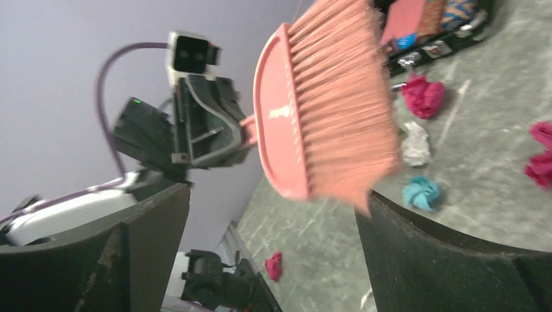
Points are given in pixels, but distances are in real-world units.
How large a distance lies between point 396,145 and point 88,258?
13.2 centimetres

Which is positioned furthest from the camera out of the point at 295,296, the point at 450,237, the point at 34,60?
the point at 34,60

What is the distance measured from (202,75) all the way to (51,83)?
53.7 centimetres

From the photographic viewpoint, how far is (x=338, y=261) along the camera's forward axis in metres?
0.420

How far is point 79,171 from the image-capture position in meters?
0.675

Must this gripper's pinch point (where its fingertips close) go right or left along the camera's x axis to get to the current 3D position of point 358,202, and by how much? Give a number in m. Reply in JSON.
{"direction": "right", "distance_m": 0.044}

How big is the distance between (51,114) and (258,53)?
52.7cm

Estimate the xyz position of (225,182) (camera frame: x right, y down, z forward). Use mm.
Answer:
(-161, 82, 821)

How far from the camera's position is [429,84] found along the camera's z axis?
395mm

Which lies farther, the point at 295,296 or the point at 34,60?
the point at 34,60

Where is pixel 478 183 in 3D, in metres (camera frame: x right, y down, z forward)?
(0.211, 0.031, 0.299)

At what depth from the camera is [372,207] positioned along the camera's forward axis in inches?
4.68

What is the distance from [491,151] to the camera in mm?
303

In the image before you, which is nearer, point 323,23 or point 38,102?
point 323,23

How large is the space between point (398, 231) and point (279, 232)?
530 mm

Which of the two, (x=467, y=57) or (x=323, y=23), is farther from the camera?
(x=467, y=57)

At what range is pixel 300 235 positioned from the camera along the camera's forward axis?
53.0 cm

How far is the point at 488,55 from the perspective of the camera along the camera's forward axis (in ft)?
1.174

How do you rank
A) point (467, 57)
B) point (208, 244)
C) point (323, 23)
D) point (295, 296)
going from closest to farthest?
point (323, 23)
point (467, 57)
point (295, 296)
point (208, 244)

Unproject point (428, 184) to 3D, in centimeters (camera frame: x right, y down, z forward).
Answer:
(17.2, 3.5, 32.7)

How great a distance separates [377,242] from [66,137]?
2.529 ft

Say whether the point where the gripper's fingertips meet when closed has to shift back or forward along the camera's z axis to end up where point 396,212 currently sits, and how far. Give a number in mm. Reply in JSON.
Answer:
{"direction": "back", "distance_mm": 48}

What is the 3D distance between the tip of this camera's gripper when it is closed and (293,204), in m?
0.462

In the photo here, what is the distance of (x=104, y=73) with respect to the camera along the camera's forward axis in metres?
0.670

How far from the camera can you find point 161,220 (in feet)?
0.379

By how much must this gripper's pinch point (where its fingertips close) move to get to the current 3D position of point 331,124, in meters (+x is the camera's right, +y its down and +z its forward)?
(0.035, -0.036, 0.017)

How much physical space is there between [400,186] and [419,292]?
13.05 inches
